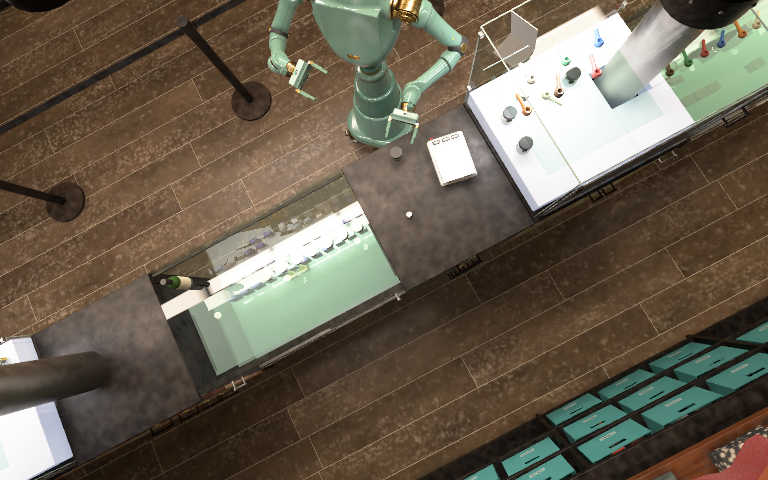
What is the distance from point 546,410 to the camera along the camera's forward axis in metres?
2.790

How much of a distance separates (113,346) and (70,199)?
1.918m

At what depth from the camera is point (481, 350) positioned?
113.35 inches

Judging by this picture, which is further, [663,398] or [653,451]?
[663,398]

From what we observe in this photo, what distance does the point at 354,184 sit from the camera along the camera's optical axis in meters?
1.990

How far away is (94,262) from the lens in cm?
322.5

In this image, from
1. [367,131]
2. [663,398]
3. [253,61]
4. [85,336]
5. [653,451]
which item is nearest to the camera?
[653,451]

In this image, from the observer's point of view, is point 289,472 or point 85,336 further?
point 289,472

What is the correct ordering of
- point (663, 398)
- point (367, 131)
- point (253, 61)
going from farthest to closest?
point (253, 61) > point (367, 131) > point (663, 398)

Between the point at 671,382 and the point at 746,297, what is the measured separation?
3.330ft

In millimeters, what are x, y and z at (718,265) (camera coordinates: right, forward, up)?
(2245, 2815, -171)

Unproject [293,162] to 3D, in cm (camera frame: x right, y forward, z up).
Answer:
(-68.8, 318.8, 58.9)

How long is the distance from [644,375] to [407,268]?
177.7cm

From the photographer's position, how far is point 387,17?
66.96 inches

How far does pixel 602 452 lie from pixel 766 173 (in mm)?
2321

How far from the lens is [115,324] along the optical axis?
200.3cm

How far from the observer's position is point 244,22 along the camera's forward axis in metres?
3.389

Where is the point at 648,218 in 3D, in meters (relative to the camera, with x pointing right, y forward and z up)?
(1.827, 2.898, 0.149)

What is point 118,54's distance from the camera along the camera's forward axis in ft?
11.334

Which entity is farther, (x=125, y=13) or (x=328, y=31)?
(x=125, y=13)

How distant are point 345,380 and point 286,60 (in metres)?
2.096

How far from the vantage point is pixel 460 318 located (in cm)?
292.1

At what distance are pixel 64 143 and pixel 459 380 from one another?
3.590 metres
